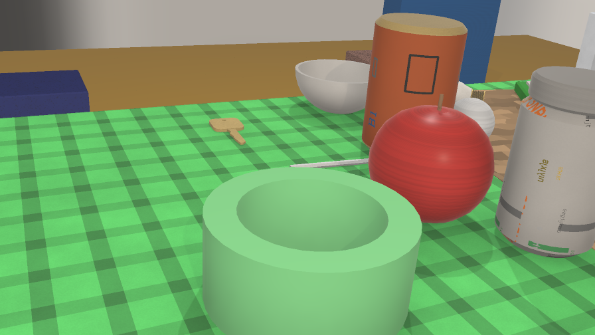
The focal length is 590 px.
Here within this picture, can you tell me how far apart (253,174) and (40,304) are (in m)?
0.126

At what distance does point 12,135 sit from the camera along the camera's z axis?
0.485m

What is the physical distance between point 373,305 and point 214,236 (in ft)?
0.253

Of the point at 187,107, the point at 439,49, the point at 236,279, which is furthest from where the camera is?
the point at 187,107

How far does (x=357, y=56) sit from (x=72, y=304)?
6.704 feet

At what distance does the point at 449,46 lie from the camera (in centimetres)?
45.2

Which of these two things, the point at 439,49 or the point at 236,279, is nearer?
the point at 236,279

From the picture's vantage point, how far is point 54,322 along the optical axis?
0.914 ft

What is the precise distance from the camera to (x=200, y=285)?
1.026 feet

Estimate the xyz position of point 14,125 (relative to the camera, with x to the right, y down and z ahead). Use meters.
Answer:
(-0.243, -0.036, 0.506)

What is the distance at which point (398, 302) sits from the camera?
0.275m

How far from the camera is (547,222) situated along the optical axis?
1.141 feet

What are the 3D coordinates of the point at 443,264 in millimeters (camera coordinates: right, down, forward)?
(86, 57, 347)

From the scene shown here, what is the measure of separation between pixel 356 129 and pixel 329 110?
45mm

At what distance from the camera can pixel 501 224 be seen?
0.374 metres

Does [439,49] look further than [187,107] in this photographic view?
No

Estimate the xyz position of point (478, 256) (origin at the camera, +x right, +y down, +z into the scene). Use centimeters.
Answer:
(11.0, 5.4, 35.9)

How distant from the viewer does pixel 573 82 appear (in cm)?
32.8

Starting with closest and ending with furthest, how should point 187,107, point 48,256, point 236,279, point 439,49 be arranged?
point 236,279 < point 48,256 < point 439,49 < point 187,107

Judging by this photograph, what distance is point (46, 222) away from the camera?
1.186 ft

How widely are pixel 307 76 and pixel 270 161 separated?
0.131m

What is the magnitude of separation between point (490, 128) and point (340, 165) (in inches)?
5.60

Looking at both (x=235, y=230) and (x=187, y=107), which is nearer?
(x=235, y=230)
